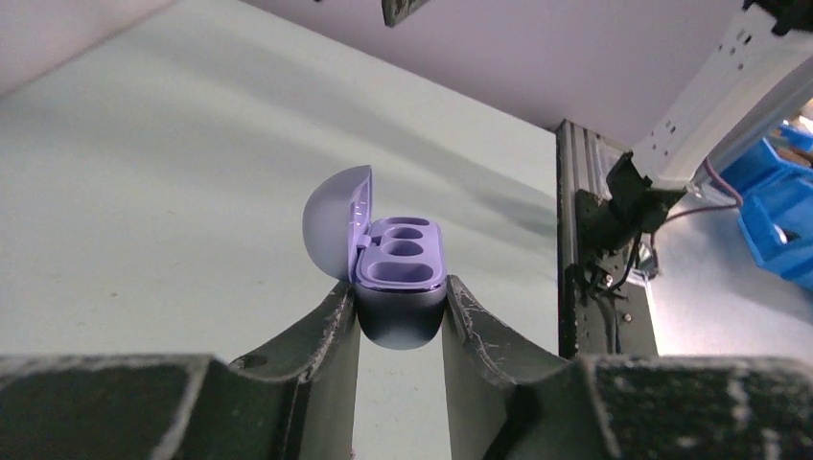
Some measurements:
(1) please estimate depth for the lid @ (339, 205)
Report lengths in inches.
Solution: 5.0 inches.
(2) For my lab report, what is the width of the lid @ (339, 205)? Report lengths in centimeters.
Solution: 2.1 centimeters.
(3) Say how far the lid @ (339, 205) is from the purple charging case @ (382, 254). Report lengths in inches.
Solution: 0.8 inches.
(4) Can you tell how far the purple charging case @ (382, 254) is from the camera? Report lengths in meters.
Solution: 0.124 meters.
